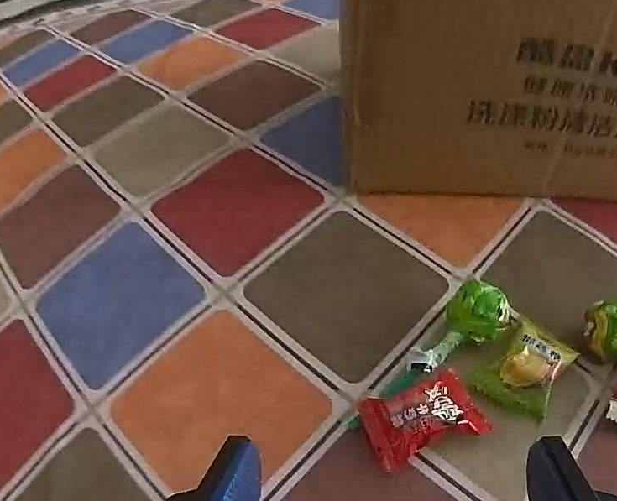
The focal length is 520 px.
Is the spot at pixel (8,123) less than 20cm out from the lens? No.
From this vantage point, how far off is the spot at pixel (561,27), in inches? Maybe 6.7in.
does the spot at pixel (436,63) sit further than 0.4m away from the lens No.
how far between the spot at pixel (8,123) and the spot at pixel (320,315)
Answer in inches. Roughly 11.7in in a straight line.
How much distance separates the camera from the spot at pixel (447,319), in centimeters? The spot at pixel (447,319) sits about 19.2cm away.
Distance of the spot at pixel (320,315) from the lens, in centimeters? About 21.0cm from the camera.
